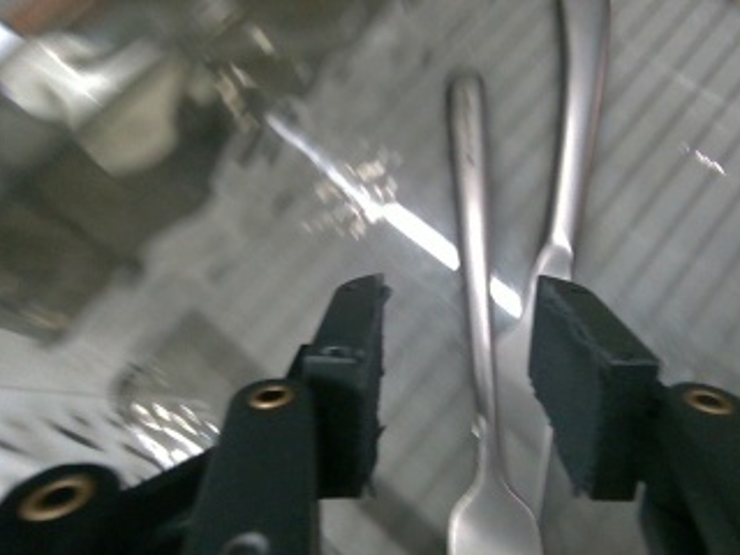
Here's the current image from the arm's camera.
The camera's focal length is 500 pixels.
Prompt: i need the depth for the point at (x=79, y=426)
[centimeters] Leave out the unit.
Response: 15.5

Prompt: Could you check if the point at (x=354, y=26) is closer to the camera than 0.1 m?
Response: nope

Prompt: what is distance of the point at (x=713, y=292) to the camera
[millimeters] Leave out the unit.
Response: 143

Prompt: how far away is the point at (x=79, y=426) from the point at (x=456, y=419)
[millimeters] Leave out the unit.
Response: 112

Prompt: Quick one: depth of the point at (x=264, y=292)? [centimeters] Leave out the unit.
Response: 16.0

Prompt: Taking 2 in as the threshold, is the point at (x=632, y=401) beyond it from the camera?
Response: yep

